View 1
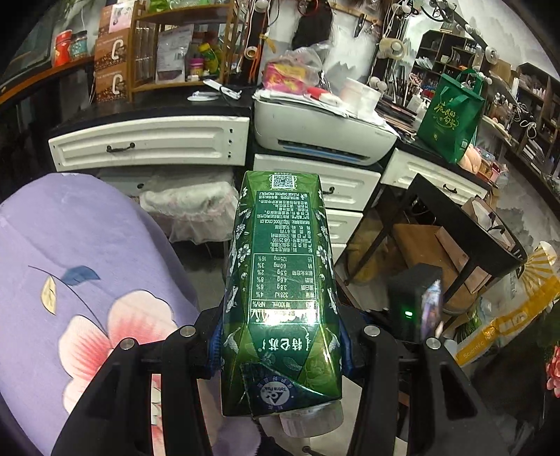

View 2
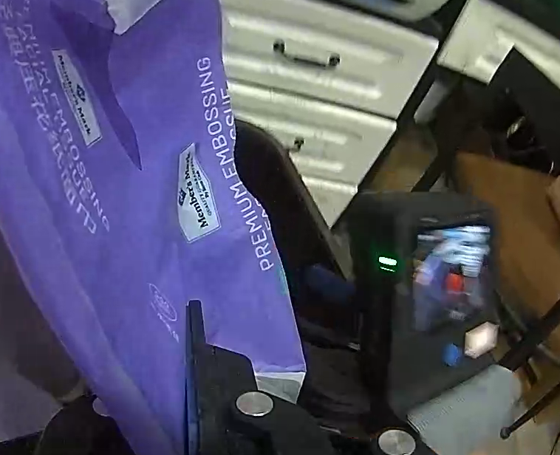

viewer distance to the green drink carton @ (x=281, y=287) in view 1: 8.0 cm.
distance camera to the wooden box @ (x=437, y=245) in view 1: 70.4 cm.
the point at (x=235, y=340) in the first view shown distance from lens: 6.9 cm.
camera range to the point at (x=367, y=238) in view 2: 17.9 cm.
